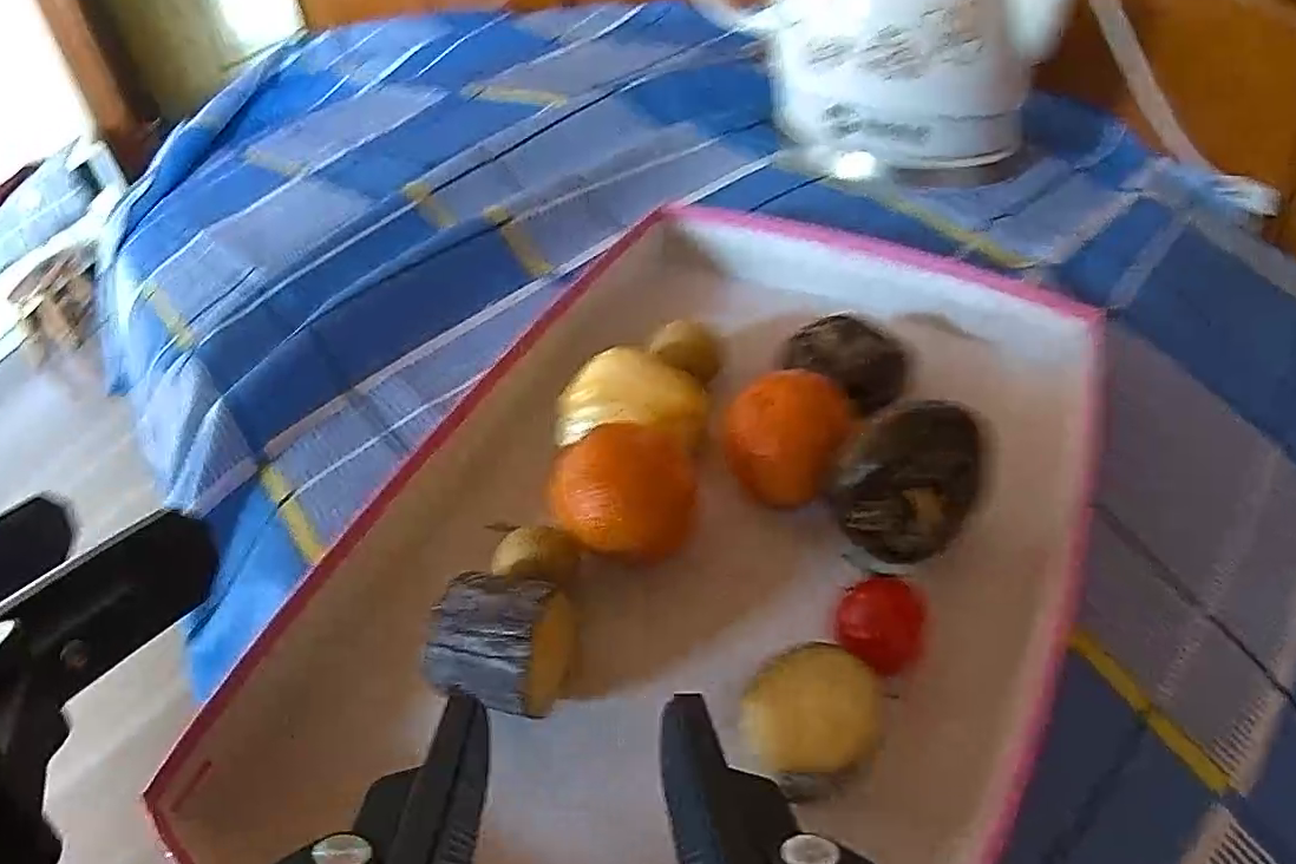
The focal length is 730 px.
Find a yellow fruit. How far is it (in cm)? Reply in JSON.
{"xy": [619, 386], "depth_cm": 22.3}
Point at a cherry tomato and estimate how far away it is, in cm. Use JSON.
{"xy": [881, 615], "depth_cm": 16.5}
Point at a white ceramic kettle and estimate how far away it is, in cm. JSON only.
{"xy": [900, 30], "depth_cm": 26.3}
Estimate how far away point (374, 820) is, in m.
0.085
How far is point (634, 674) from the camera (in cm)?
19.3
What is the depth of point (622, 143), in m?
0.387
